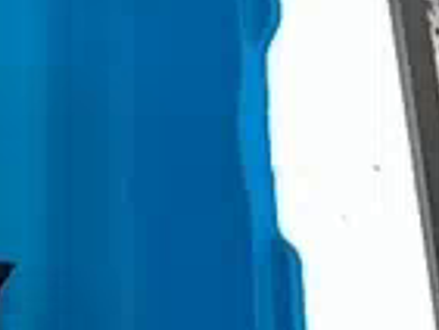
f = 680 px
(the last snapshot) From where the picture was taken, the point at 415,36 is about 1917mm away.
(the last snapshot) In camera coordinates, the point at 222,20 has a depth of 265mm.
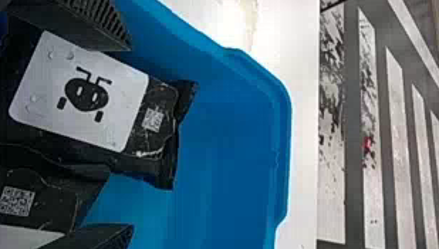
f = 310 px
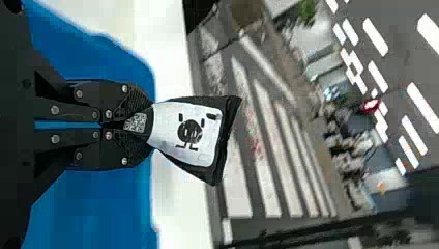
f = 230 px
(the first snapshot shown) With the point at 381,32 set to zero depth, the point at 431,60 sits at 1496mm.
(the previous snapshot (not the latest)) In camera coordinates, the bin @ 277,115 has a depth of 274mm.
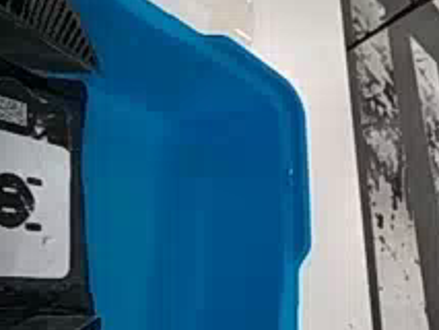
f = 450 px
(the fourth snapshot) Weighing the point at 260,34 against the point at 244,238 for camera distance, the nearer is the point at 244,238.
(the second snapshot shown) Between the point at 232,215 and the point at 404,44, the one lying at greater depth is the point at 404,44.
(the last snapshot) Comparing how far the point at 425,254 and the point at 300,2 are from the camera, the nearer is the point at 300,2.
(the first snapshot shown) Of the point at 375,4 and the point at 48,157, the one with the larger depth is the point at 375,4.
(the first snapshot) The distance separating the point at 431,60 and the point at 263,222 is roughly 1810mm.
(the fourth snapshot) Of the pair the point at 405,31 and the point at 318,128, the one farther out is the point at 405,31.
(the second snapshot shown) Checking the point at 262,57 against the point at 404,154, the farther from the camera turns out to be the point at 404,154.
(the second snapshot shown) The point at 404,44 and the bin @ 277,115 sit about 4447mm from each other.
